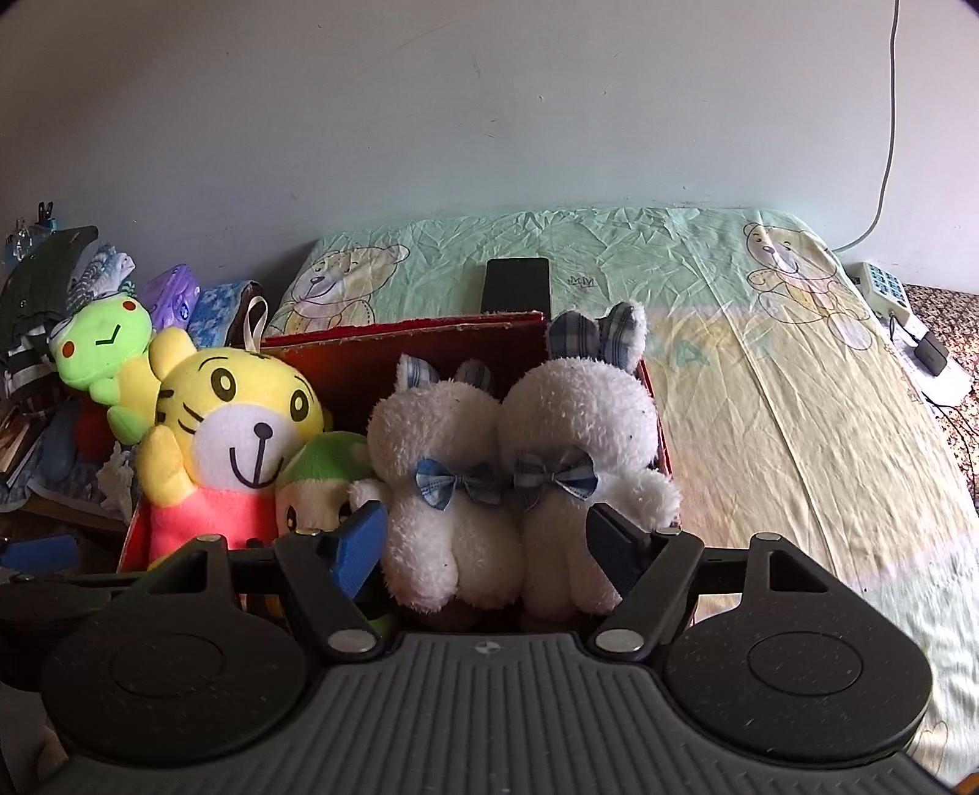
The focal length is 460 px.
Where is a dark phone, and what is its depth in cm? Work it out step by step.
Position in the image: (518, 282)
Edges: (483, 289), (549, 289)
Span in pixels = 549 - 483 = 66 px
Actual span ≈ 7.2 cm
Distance from the camera = focal length × actual span / span in pixels = 460 × 7.2 / 66 = 50.2 cm
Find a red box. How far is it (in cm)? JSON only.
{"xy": [348, 366], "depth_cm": 29.2}
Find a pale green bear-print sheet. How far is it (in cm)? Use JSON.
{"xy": [796, 426], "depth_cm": 34.5}
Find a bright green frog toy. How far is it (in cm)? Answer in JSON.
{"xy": [100, 346], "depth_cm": 36.3}
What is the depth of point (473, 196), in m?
0.61
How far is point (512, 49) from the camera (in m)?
0.45
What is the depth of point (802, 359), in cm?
39.2
